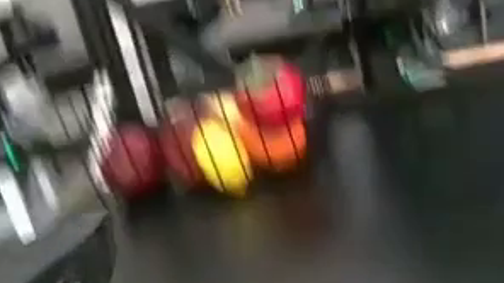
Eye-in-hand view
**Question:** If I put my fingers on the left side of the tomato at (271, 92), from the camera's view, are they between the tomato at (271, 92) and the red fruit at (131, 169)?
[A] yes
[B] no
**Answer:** A

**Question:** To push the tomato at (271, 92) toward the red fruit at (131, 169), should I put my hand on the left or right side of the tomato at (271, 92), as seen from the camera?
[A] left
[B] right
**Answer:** B

